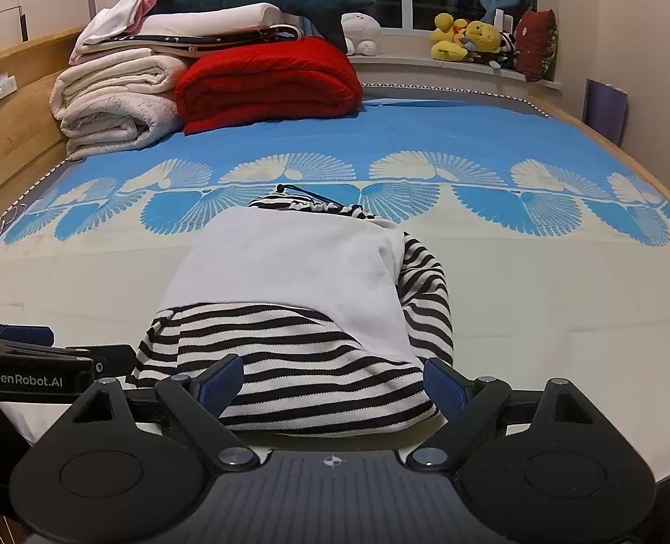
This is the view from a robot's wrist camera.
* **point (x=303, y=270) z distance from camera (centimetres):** 29.6
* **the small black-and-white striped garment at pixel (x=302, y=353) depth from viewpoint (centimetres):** 23.9
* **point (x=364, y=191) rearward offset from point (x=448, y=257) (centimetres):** 14.3
